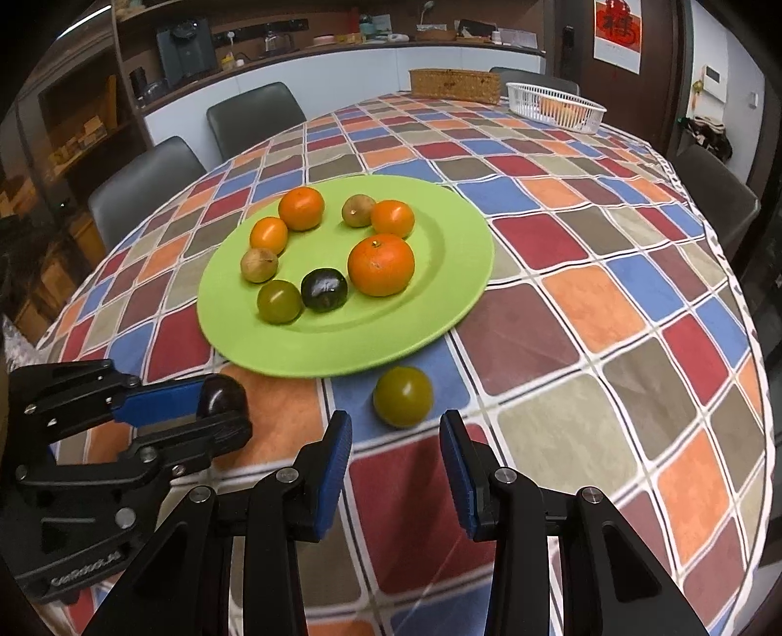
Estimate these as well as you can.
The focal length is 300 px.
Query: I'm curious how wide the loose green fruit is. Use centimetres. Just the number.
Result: 2.9
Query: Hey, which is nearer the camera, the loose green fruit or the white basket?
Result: loose green fruit
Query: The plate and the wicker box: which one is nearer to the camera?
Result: plate
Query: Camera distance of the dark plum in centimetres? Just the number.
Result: 11.2
